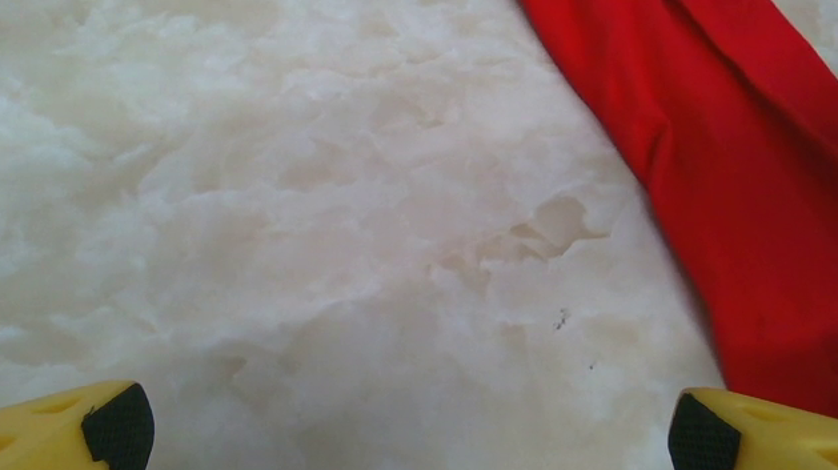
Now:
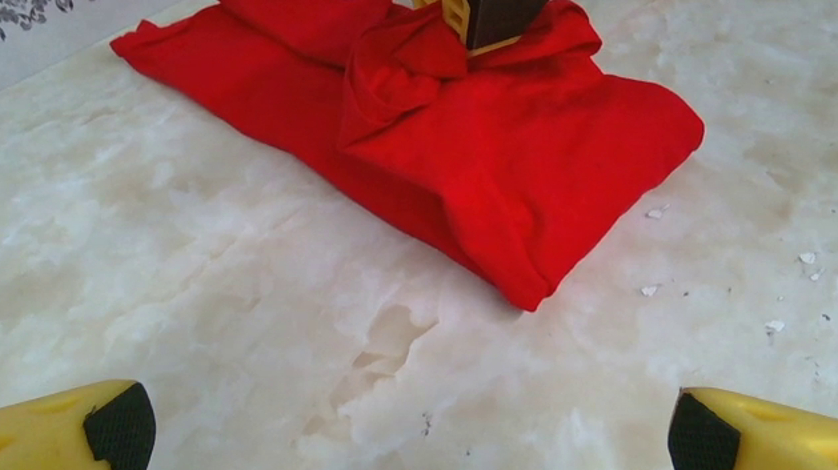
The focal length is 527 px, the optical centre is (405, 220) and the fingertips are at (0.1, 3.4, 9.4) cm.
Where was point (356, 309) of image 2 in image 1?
[532, 181]
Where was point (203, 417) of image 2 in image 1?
[351, 199]
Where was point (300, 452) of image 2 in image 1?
[431, 278]
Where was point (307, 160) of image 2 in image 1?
[532, 17]
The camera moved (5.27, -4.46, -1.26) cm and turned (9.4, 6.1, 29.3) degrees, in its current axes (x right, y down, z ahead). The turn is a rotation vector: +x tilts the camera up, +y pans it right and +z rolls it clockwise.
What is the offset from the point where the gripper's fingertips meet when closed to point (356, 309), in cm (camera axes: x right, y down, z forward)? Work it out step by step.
In image 1: (532, 181)
Lens distortion: small
Corrected for the turn = (532, 181) rotated by (-9.4, -6.1, -29.3) degrees = (463, 222)
Disparity in x = 463 - 356 = 107 px
Pixels from centre = 463 - 405 = 58 px
Depth = (focal length * move right - pixels from centre * move ahead) / disparity = (527 * 5.27 - 58 * (-1.26)) / 107 = (2777.29 - (-73.08)) / 107 = 2850.37 / 107 = 26.6 cm
Right of the camera = (x - centre x) * depth / focal length = (356 - 405) * 26.6 / 527 = -2.5 cm
Down from the camera = (y - centre y) * depth / focal length = (309 - 220) * 26.6 / 527 = 4.5 cm
Offset = (right, down, depth) - fingertips = (-2.5, 4.5, 26.6) - (0.1, 3.4, 9.4) = (-2.6, 1.1, 17.2) cm
Would the fingertips close on that exact spot? no
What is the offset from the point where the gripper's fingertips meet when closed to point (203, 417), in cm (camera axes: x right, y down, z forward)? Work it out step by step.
In image 1: (351, 199)
Lens distortion: small
Corrected for the turn = (351, 199) rotated by (-9.4, -6.1, -29.3) degrees = (313, 327)
Disparity in x = 313 - 203 = 110 px
Pixels from centre = 313 - 405 = -92 px
Depth = (focal length * move right - pixels from centre * move ahead) / disparity = (527 * 5.27 - (-92) * (-1.26)) / 110 = (2777.29 - 115.92) / 110 = 2661.37 / 110 = 24.2 cm
Right of the camera ≈ -9.4 cm
Down from the camera ≈ 9.2 cm
Offset = (right, down, depth) - fingertips = (-9.4, 9.2, 24.2) - (0.1, 3.4, 9.4) = (-9.5, 5.8, 14.8) cm
Would the fingertips close on that exact spot? no
